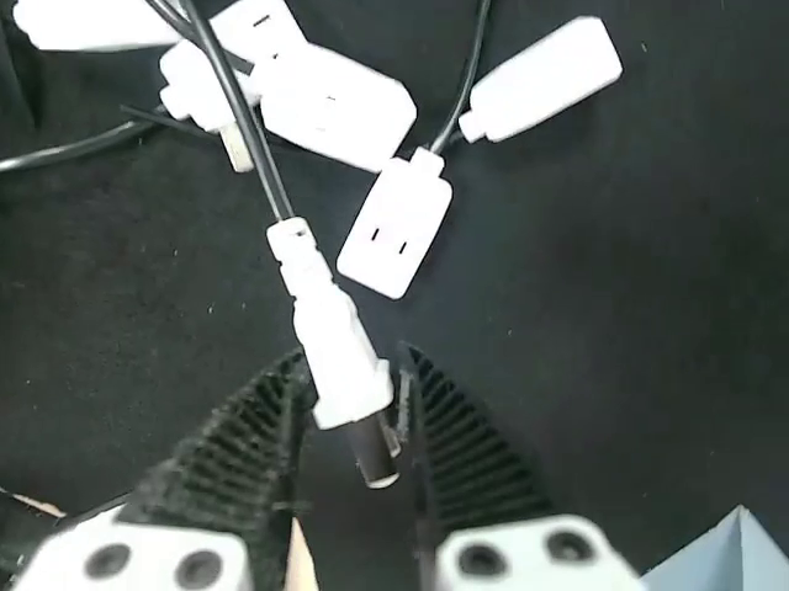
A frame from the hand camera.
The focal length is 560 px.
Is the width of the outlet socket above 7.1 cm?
Nope.
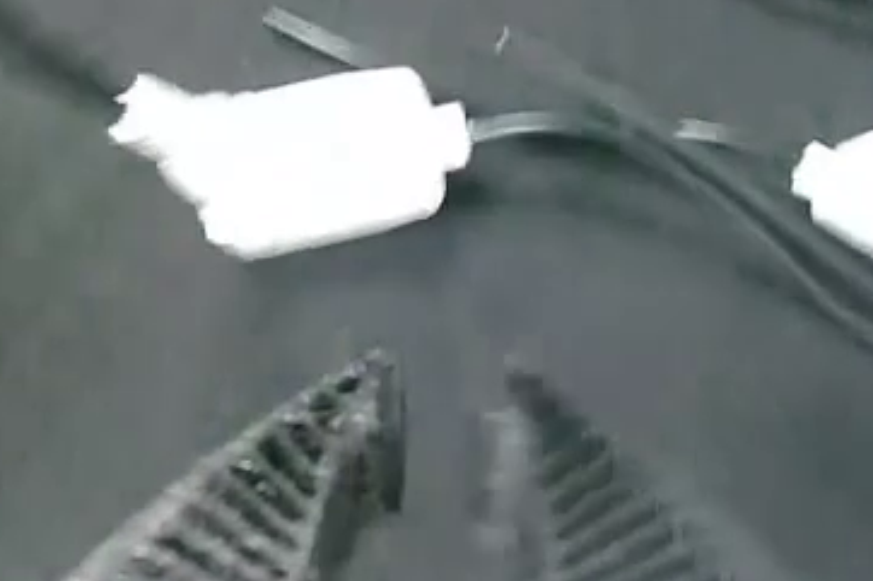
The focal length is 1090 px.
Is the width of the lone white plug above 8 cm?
Nope.
